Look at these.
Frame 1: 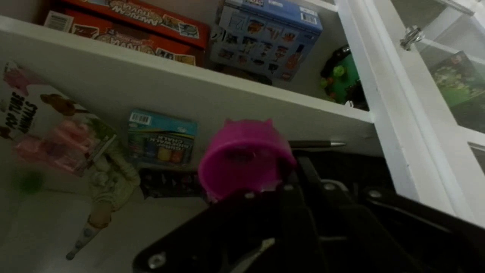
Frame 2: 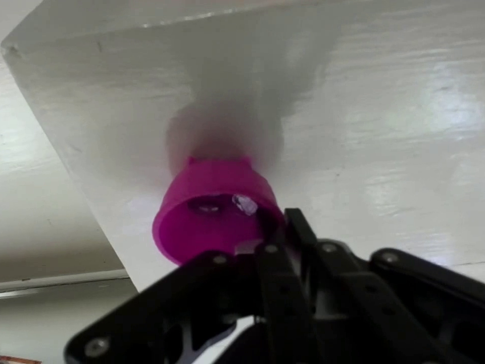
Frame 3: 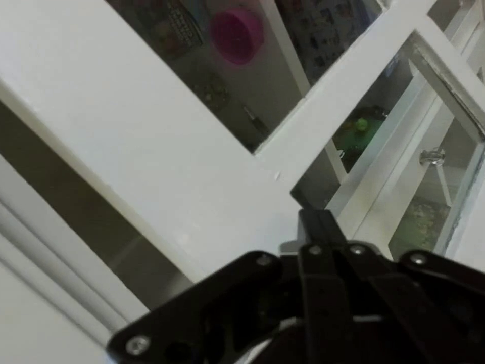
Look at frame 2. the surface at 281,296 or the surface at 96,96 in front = the surface at 281,296
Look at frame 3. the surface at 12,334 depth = 7.9 inches
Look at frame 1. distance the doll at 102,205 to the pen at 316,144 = 13.6 inches
